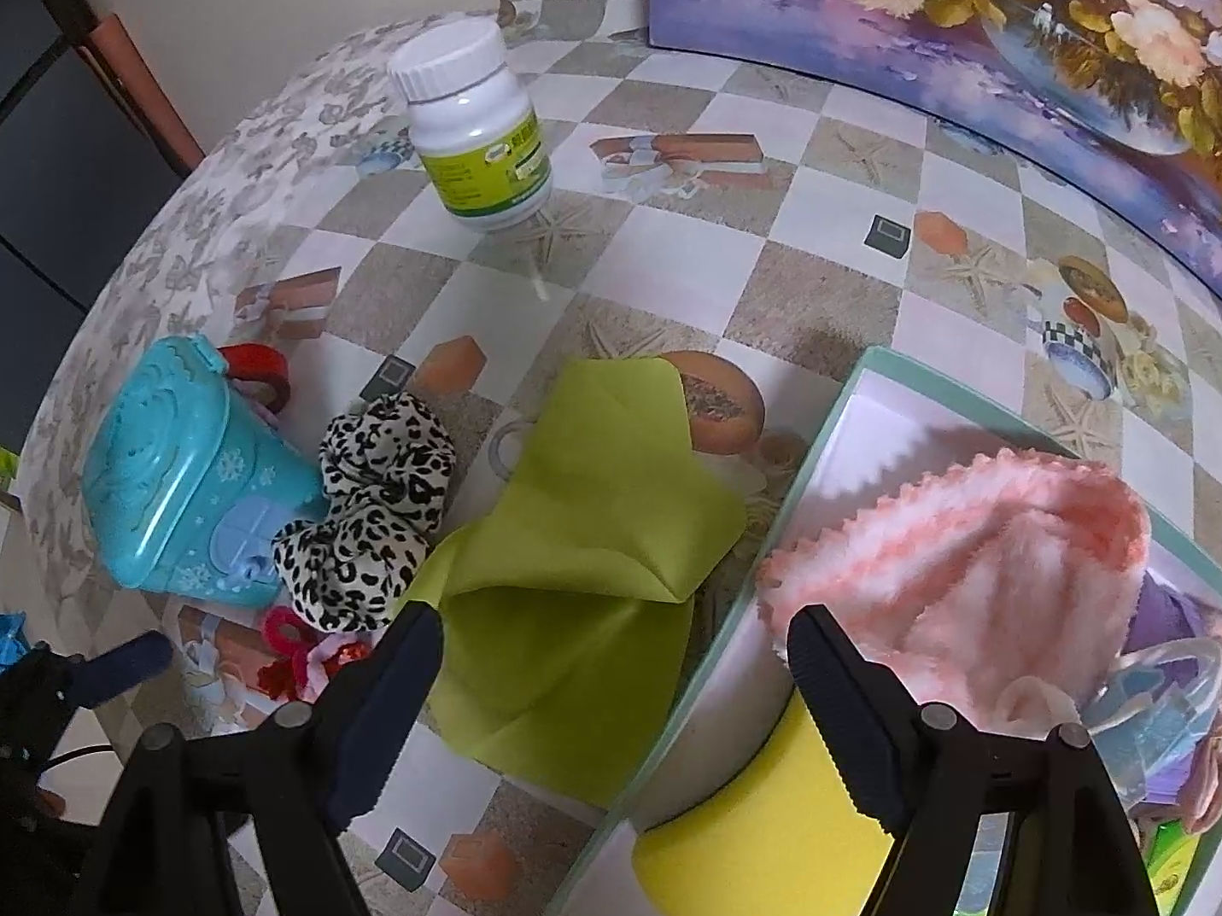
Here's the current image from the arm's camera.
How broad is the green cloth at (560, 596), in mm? 75 millimeters
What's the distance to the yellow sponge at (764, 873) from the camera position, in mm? 105 millimeters
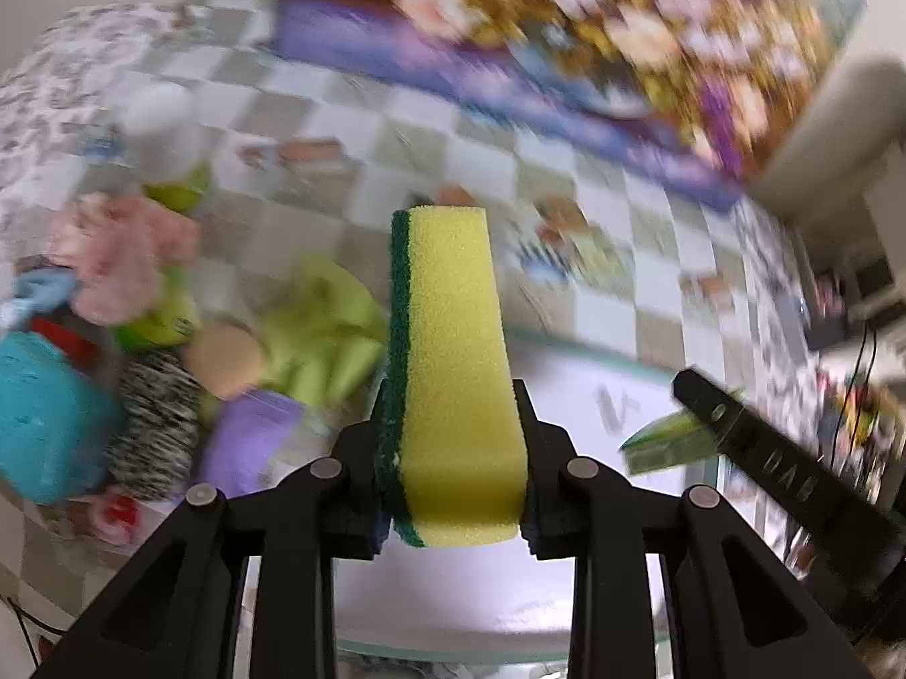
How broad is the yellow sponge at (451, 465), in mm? 27 millimeters
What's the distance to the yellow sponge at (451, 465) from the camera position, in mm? 75 millimeters
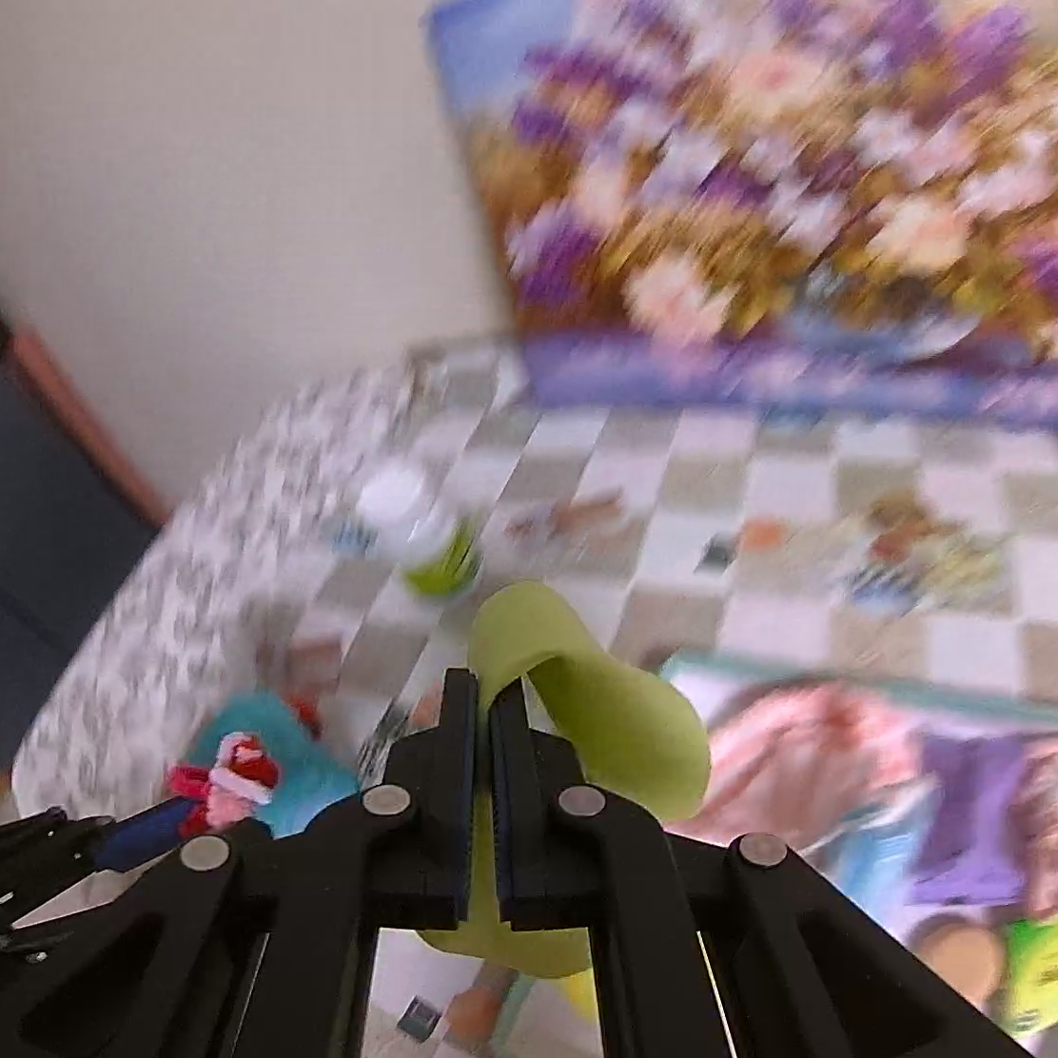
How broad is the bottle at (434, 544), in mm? 54 millimeters
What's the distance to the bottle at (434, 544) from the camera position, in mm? 385 millimeters
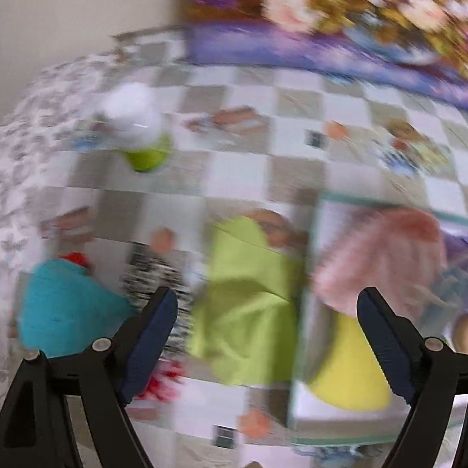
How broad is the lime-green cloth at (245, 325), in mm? 84 millimeters
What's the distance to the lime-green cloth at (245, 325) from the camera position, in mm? 226 millimeters
